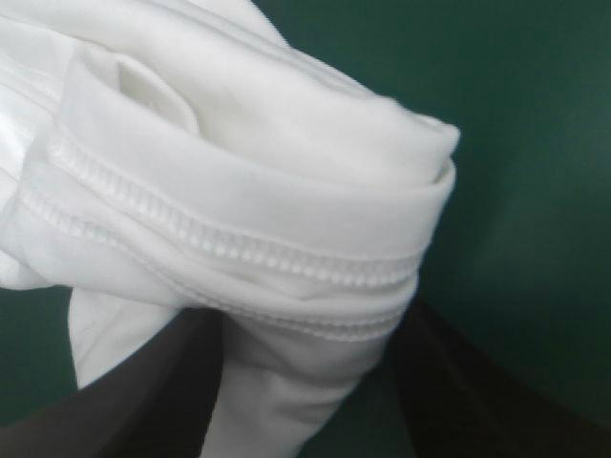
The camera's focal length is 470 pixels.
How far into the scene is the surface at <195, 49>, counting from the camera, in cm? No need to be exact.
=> Close to 11 cm.
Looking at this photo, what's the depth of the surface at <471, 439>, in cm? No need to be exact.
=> The surface at <471, 439> sits about 7 cm away.
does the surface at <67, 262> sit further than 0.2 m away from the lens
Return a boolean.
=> false
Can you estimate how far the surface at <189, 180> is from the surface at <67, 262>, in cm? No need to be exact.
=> Close to 4 cm.
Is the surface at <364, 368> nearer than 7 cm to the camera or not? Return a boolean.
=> false
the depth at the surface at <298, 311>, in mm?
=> Roughly 100 mm from the viewpoint.
